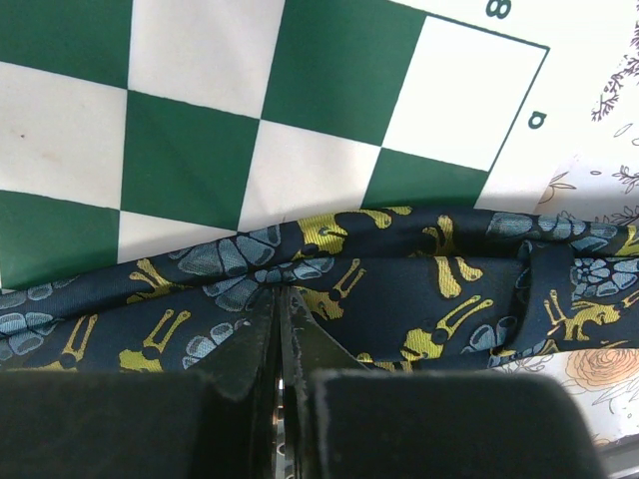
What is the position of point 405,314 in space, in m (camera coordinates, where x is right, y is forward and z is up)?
(0.028, 0.144, -0.025)

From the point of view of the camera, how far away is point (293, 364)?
0.083m

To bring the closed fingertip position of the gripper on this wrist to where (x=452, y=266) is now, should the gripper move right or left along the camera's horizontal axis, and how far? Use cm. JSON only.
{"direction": "right", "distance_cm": 5.6}

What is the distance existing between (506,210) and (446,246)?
24 millimetres

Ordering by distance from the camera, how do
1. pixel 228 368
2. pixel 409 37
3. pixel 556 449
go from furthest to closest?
pixel 409 37, pixel 228 368, pixel 556 449

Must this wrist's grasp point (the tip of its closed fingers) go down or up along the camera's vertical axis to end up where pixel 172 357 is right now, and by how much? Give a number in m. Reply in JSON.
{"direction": "down", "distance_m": 0.020}

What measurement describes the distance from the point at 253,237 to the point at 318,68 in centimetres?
5.4

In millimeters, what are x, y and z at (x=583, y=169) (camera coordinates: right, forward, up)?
(85, 146, 23)

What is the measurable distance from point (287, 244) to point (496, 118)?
0.242ft

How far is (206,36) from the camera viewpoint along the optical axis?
0.364ft

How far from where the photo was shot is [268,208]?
13.7cm

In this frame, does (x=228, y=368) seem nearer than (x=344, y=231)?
Yes

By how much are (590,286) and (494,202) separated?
0.144ft

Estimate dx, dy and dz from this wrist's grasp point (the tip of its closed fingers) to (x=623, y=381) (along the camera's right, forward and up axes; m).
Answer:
(0.150, 0.055, -0.044)

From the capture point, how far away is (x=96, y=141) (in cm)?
11.9

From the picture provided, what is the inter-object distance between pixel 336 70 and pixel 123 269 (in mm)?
91

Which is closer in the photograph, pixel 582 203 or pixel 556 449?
pixel 556 449

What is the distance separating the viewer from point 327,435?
3.1 centimetres

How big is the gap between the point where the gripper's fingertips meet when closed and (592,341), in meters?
0.111

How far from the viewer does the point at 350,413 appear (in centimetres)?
3.2

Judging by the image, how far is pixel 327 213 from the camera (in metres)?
0.140

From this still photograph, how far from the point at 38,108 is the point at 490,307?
15.0 centimetres

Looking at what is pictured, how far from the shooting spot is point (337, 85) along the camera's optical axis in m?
0.122

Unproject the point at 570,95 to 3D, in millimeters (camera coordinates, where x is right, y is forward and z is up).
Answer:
(73, 133, 42)

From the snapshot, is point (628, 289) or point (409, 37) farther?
point (628, 289)

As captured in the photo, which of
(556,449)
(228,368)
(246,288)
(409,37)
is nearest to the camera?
(556,449)

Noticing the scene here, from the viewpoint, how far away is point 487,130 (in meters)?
0.134
